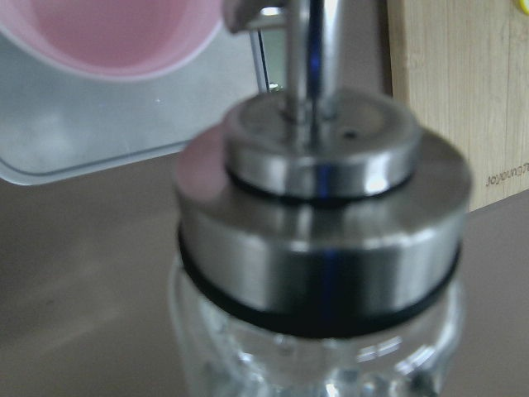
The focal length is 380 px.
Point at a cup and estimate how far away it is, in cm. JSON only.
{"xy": [120, 40], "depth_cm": 18.1}
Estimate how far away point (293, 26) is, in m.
0.176
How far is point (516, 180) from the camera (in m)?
0.362
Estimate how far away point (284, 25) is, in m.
0.165
